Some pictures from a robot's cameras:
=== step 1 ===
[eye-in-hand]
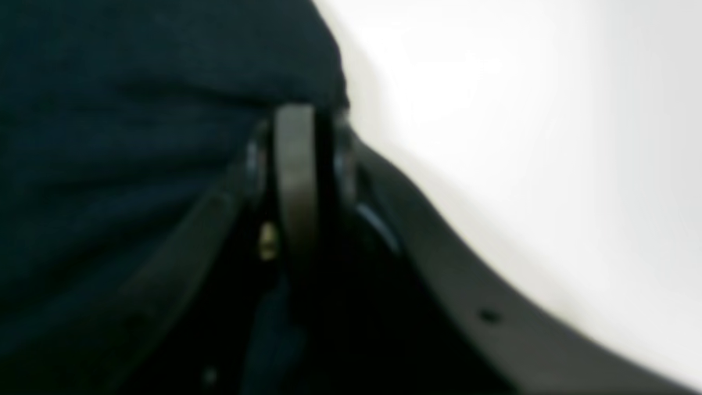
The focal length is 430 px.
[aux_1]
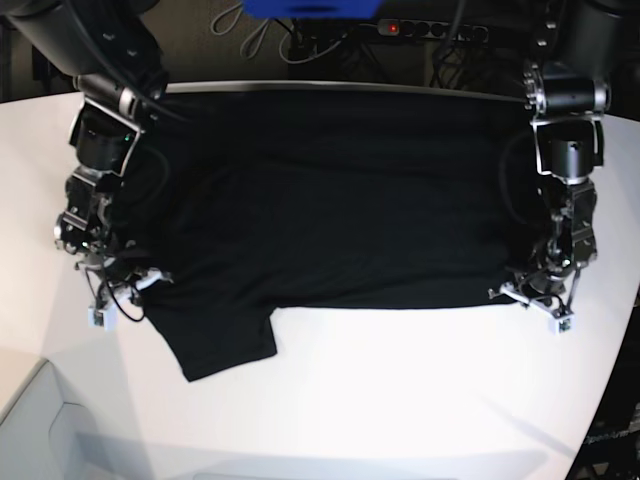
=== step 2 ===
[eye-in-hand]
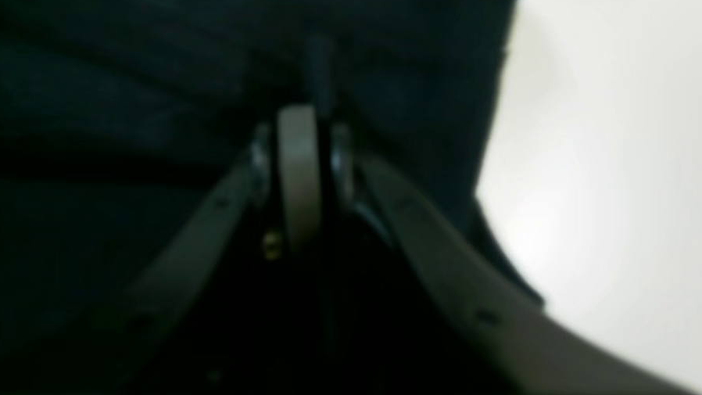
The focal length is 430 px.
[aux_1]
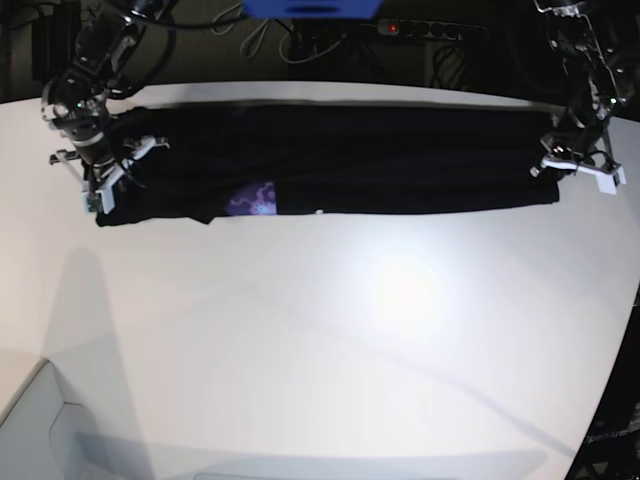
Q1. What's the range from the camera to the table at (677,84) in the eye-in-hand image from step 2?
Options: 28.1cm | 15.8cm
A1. 15.8cm

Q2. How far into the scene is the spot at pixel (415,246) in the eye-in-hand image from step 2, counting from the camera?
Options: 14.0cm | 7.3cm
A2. 7.3cm

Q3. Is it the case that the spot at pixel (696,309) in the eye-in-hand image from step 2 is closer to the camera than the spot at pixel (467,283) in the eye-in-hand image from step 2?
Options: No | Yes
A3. No

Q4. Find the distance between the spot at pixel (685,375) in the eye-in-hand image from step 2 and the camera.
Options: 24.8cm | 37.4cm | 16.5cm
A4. 16.5cm

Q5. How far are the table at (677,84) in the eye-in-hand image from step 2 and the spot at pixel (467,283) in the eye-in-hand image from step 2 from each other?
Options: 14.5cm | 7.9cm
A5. 14.5cm

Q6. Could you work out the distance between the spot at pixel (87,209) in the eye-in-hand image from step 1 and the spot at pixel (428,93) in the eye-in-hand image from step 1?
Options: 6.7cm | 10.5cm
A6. 10.5cm

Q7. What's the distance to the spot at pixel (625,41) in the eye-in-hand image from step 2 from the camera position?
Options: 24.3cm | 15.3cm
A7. 15.3cm

